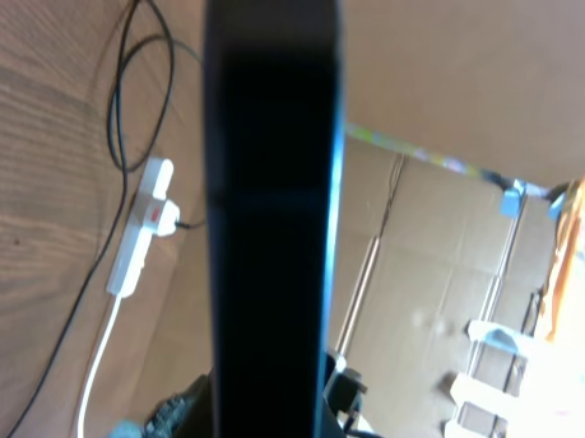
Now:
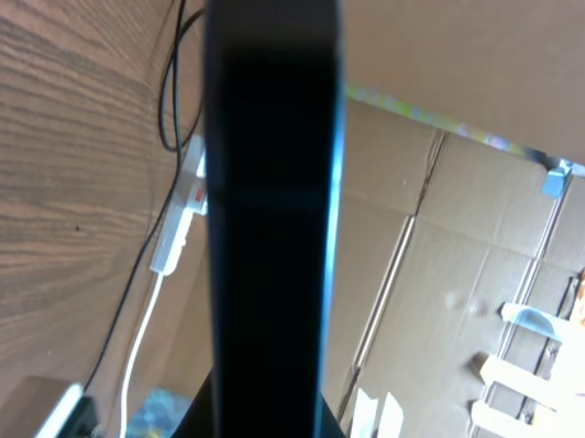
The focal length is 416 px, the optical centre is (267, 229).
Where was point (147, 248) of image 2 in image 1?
[98, 269]
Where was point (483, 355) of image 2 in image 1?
[453, 375]
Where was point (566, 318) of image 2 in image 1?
[530, 335]
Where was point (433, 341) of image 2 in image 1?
[403, 362]
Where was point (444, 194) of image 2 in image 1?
[406, 215]
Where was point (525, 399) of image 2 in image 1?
[496, 418]
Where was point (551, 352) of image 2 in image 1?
[518, 369]
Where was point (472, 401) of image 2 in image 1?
[444, 422]
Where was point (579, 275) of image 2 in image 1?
[540, 291]
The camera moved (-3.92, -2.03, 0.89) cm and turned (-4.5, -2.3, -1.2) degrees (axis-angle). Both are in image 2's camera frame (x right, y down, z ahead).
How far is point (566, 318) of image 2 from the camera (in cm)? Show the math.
In image 1: (530, 335)
Lens distortion: small
With the camera's turn undone = (530, 335) rotated by (4.5, 2.3, 1.2) degrees = (547, 309)
Shift in x = 547 - 566 = -19 px
Pixels from centre = 547 - 267 = 280 px
Depth = (focal length · move right - pixels from centre · move ahead) / shift = (416 · (-3.92) - 280 · 0.89) / (-19) = (-1630.72 - 249.2) / (-19) = -1879.92 / (-19) = 98.9 cm
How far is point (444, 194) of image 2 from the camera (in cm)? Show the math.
In image 1: (406, 215)
Lens distortion: small
With the camera's turn undone = (406, 215) rotated by (4.5, 2.3, 1.2) degrees = (426, 185)
Shift in x = 426 - 444 = -18 px
Pixels from centre = 426 - 267 = 159 px
Depth = (focal length · move right - pixels from centre · move ahead) / shift = (416 · (-3.92) - 159 · 0.89) / (-18) = (-1630.72 - 141.51) / (-18) = -1772.23 / (-18) = 98.5 cm
